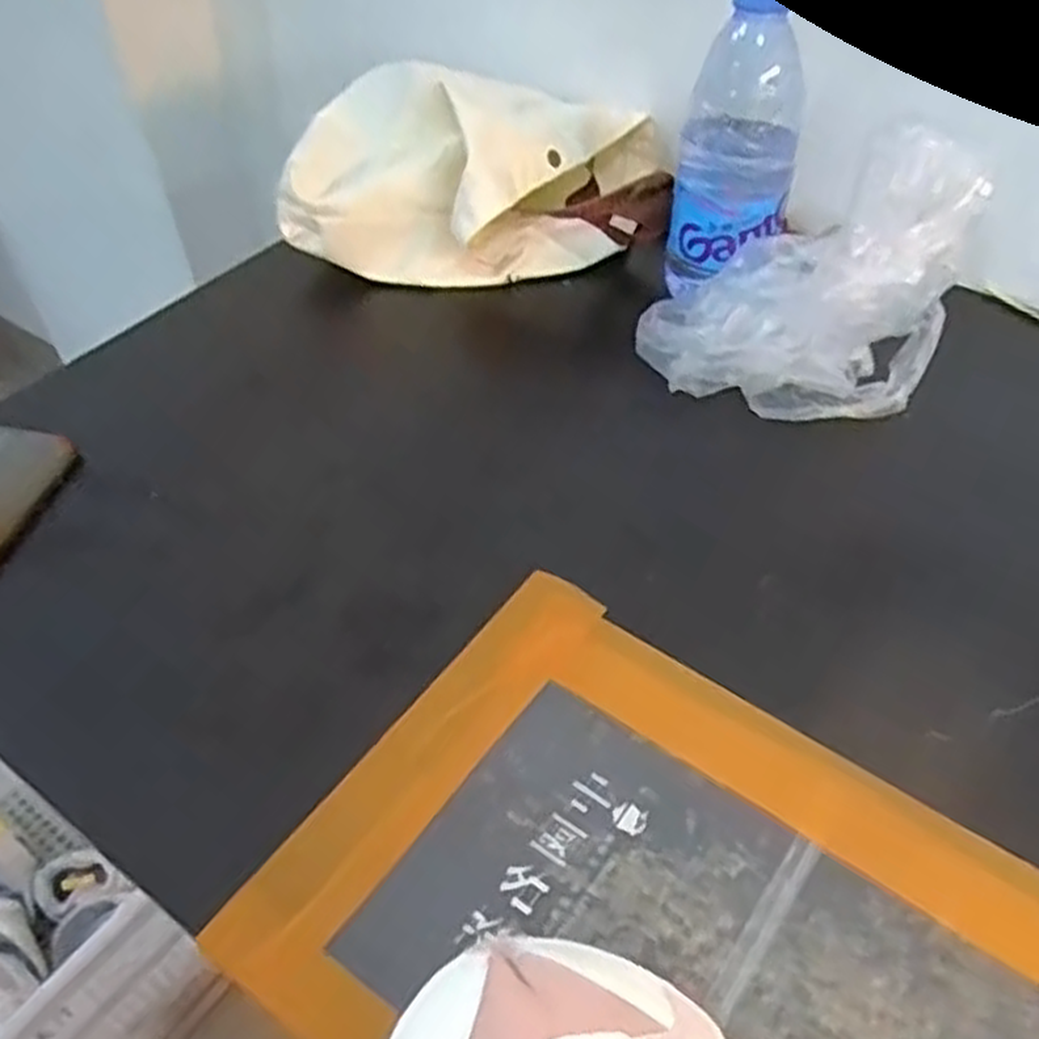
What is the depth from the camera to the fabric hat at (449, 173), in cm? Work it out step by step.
Opposite edges: (297, 141), (664, 228)
Real span across the line of sight: about 26.1 cm
Span in the image = sqrt((664 - 297)^2 + (228 - 141)^2) = 377 px
Focal length: about 920 px
Depth = focal length * real span / span in the image = 920 * 26.1 / 377 = 63.7 cm
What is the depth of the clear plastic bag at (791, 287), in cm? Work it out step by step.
Opposite edges: (673, 391), (981, 162)
Real span across the line of sight: about 21.2 cm
Span in the image = sqrt((981 - 673)^2 + (391 - 162)^2) = 384 px
Depth = focal length * real span / span in the image = 920 * 21.2 / 384 = 50.8 cm
